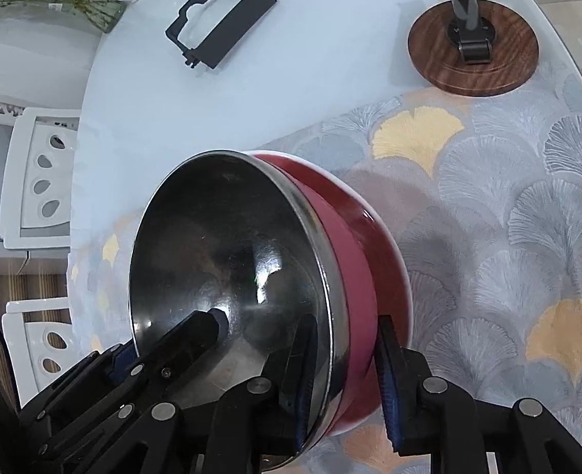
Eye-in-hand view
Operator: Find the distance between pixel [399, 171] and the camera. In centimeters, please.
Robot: 18.9 centimeters.
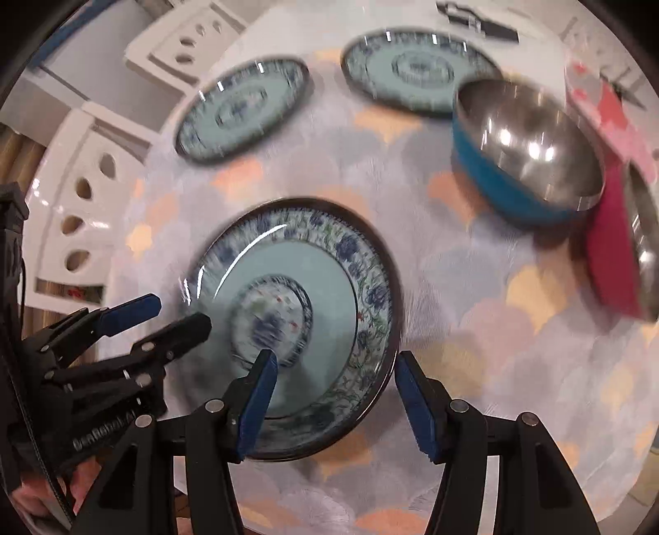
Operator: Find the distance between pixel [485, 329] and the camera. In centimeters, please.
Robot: 14.3 centimeters.
